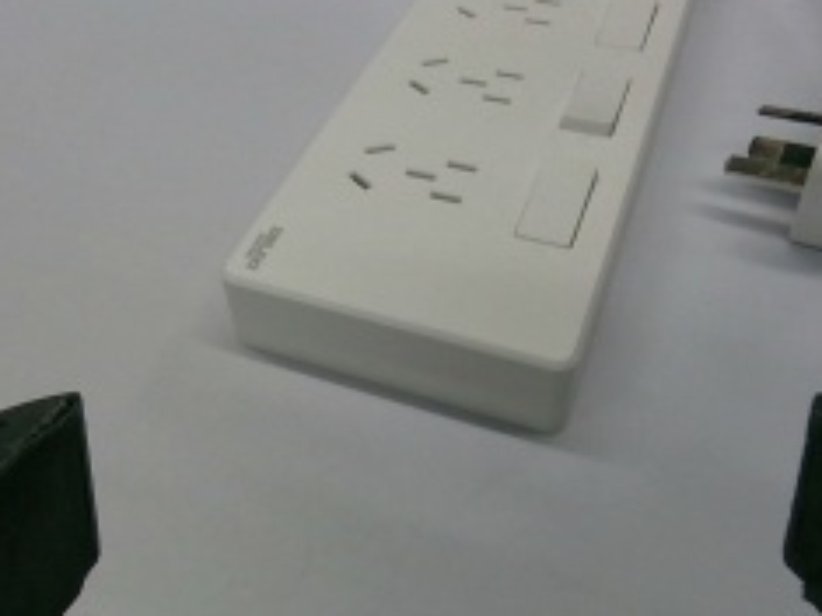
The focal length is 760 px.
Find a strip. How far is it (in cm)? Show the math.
Position in the image: (470, 176)
Edge pixels: (337, 110), (628, 198)
Apparent size = √((628 - 337)² + (198 - 110)²) = 304 px
True size ≈ 8.4 cm
Depth = focal length × true size / apparent size = 760 × 8.4 / 304 = 21.0 cm
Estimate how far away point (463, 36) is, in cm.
23.5
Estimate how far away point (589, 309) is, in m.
0.167
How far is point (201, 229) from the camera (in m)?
0.227
